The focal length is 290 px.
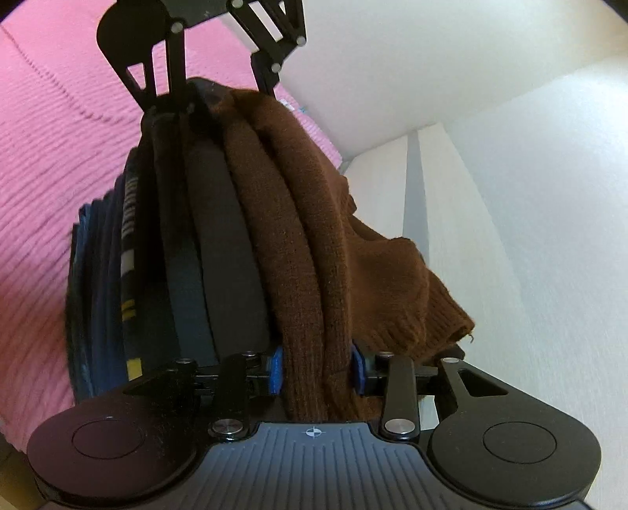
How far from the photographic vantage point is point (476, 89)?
920 millimetres

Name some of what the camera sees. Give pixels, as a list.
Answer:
- brown sweater (298, 243)
- pink blanket (51, 156)

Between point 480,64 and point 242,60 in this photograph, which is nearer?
point 480,64

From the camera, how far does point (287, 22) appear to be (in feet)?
0.551

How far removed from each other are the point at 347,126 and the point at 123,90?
37.66 inches

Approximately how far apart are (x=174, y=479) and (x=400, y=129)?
1.354 meters

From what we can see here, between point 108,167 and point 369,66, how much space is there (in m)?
1.062

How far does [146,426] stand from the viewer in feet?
0.163

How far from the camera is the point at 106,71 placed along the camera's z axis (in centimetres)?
51.7

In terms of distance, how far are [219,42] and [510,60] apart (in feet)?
4.315

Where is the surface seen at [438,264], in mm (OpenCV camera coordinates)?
(188, -7, 425)

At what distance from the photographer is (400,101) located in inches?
41.97

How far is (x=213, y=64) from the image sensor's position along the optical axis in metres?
0.904

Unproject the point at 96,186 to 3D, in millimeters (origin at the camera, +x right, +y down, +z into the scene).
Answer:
(-454, -170, 452)

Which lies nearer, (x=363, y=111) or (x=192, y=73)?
(x=192, y=73)

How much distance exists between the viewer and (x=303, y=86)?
113.8 centimetres

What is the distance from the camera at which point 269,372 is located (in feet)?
0.290

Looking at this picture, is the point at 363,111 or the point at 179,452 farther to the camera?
the point at 363,111
